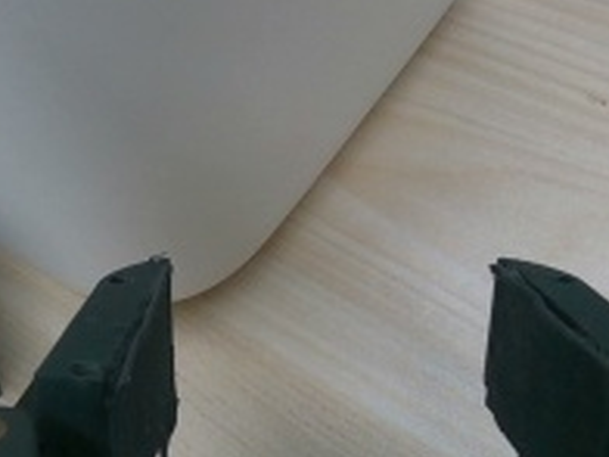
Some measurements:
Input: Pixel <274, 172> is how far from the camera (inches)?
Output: 5.7 in.
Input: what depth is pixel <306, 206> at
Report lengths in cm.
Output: 17.7 cm.
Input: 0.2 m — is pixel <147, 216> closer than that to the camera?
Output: Yes.
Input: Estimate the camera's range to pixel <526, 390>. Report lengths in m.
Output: 0.089 m.
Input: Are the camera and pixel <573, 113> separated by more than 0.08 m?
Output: Yes.
